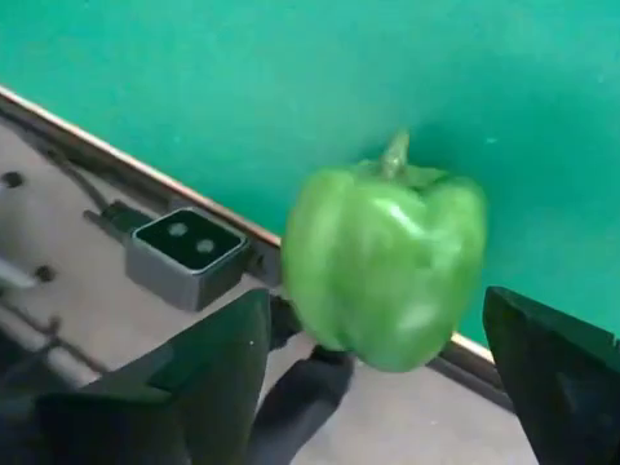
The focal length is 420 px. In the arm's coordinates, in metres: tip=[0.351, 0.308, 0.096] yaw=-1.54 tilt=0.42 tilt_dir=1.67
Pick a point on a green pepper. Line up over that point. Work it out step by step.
Green pepper: pixel (384, 269)
Spot straight below the gripper: (412, 259)
Gap right in the picture ≈ -0.009 m
Gap up in the picture ≈ -0.005 m
Picture right, in the arm's axes = (cos(yaw), sin(yaw)) = (cos(-1.54), sin(-1.54)) = (0.031, -1.000)
Picture up, in the arm's axes = (-sin(yaw), cos(yaw)) = (1.000, 0.031)
Move = gap right × picture right + gap up × picture up = -0.009 × (0.031, -1.000) + (-0.005) × (1.000, 0.031) = (-0.005, 0.009) m
Goal = tip + move = (0.351, 0.308) + (-0.005, 0.009) = (0.346, 0.317) m
Distance to move = √((-0.005)² + 0.009²) = 0.010 m
Lined up to begin with (within 0.02 m)? 0.010 < 0.02, so yes
